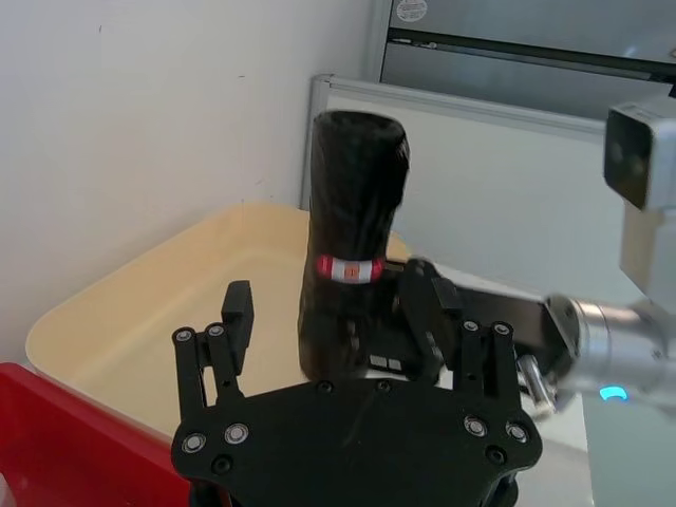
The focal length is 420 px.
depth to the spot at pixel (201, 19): 46 cm
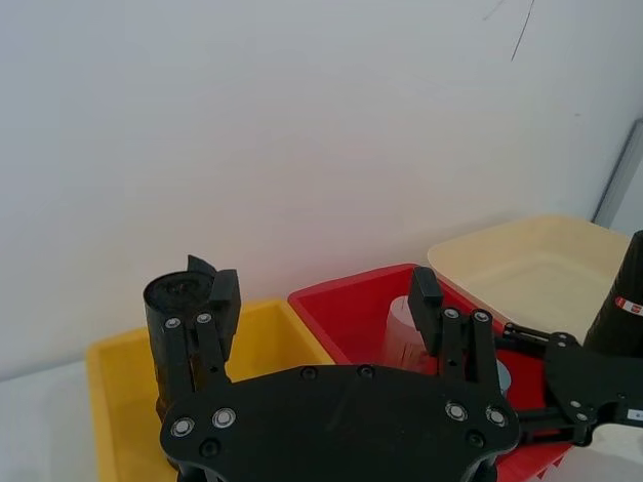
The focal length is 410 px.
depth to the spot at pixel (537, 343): 32 cm
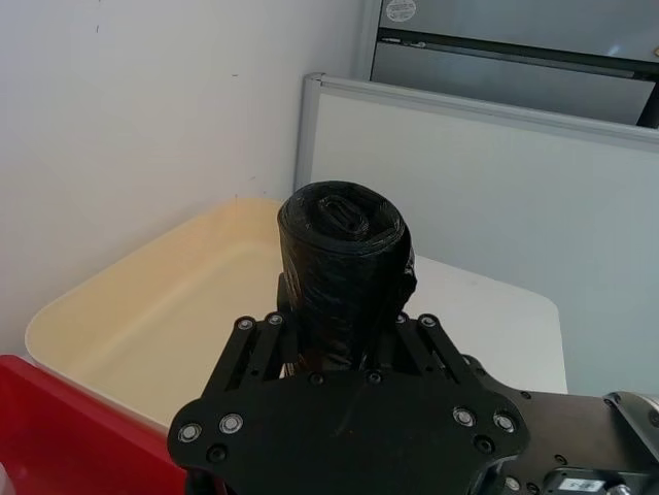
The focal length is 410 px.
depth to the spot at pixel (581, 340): 76 cm
